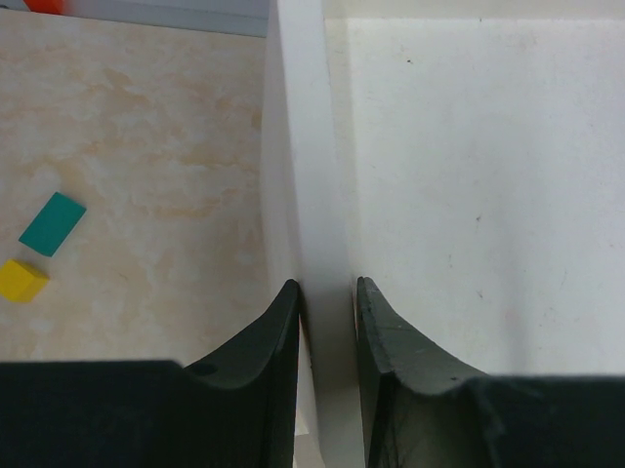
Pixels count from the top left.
The yellow brick at x=18, y=280 lies ahead of the gripper tips, along the gripper axis, by 10.1cm.
The distance from the fingertips to the green brick at x=52, y=224 is 31.1cm.
To reach the yellow brick at x=18, y=280, the hand has to go left.
